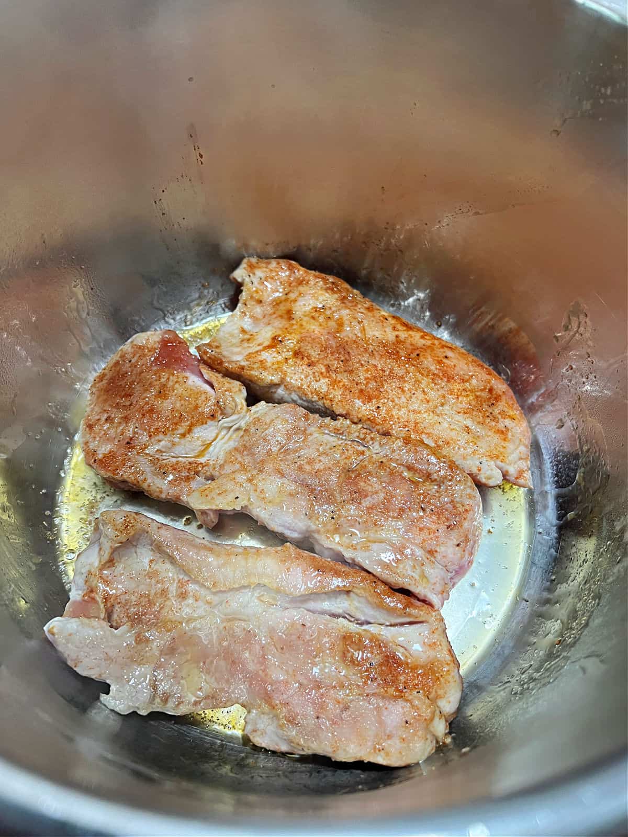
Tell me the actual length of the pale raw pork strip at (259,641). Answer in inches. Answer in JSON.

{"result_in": 5.5}

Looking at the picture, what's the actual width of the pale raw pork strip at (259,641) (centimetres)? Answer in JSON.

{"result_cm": 6.6}

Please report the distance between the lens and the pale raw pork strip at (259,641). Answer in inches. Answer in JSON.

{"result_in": 10.6}

